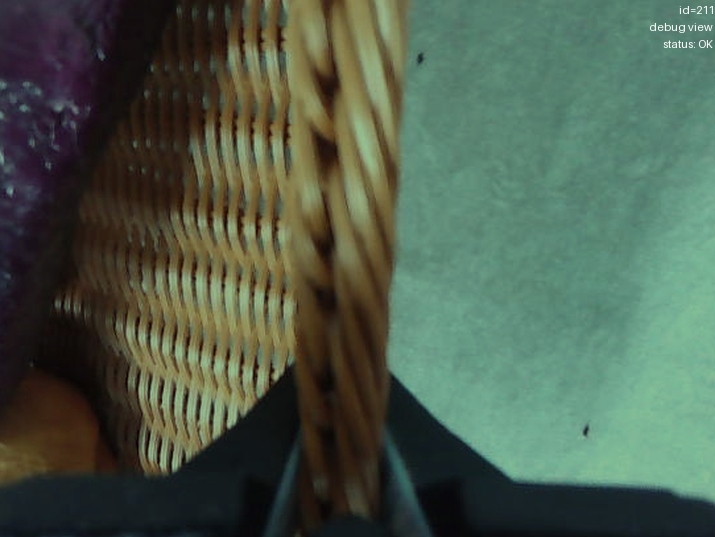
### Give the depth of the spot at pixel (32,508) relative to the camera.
5.4 cm.

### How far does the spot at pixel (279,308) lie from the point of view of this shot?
I'd estimate 15.7 cm.

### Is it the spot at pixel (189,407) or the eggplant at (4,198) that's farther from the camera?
The spot at pixel (189,407) is deeper.

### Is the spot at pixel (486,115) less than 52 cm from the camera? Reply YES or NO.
YES

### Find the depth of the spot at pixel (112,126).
Approximately 13.4 cm.

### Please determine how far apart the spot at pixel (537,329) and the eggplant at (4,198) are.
About 19.0 cm apart.

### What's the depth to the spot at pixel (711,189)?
Approximately 21.1 cm.

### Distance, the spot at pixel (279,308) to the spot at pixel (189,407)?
My estimate is 4.8 cm.

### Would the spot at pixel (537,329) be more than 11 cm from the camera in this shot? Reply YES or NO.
YES

